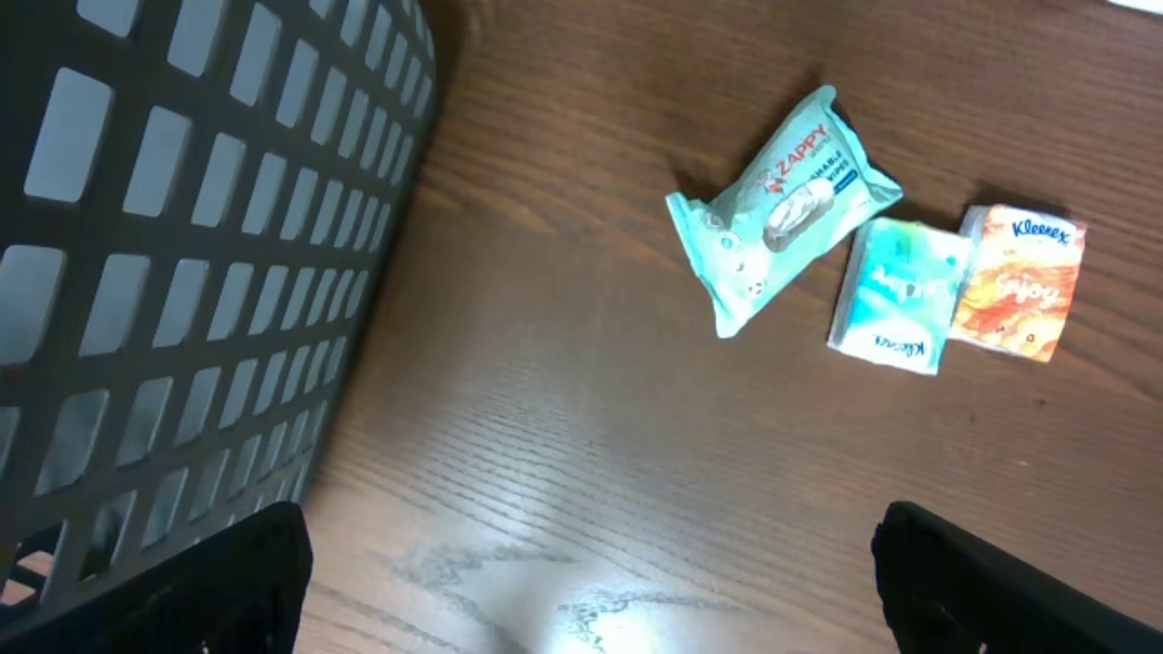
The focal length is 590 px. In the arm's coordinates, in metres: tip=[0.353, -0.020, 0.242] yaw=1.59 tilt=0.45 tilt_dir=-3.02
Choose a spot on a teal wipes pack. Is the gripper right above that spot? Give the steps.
Teal wipes pack: pixel (809, 191)
Spot straight below the gripper: (606, 383)
Error right in the picture ≈ 0.102 m
Error up in the picture ≈ 0.103 m
Picture right, in the arm's axes = (cos(yaw), sin(yaw)) = (cos(1.59), sin(1.59)) = (-0.019, 1.000)
Picture up, in the arm's axes = (-sin(yaw), cos(yaw)) = (-1.000, -0.019)
Move = error right × picture right + error up × picture up = 0.102 × (-0.019, 1.000) + 0.103 × (-1.000, -0.019) = (-0.105, 0.100) m
Target = tip + move = (0.353, -0.020) + (-0.105, 0.100) = (0.248, 0.080) m
Distance to move = √((-0.105)² + 0.100²) = 0.145 m
Lined up (within 0.02 m)? 0.145 ≥ 0.02, so no
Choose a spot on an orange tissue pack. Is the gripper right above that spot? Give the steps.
Orange tissue pack: pixel (1027, 262)
Spot straight below the gripper: (606, 383)
Error right in the picture ≈ 0.213 m
Error up in the picture ≈ 0.069 m
Picture right, in the arm's axes = (cos(yaw), sin(yaw)) = (cos(1.59), sin(1.59)) = (-0.019, 1.000)
Picture up, in the arm's axes = (-sin(yaw), cos(yaw)) = (-1.000, -0.019)
Move = error right × picture right + error up × picture up = 0.213 × (-0.019, 1.000) + 0.069 × (-1.000, -0.019) = (-0.073, 0.212) m
Target = tip + move = (0.353, -0.020) + (-0.073, 0.212) = (0.280, 0.192) m
Distance to move = √((-0.073)² + 0.212²) = 0.224 m
Lined up (within 0.02 m)? 0.224 ≥ 0.02, so no
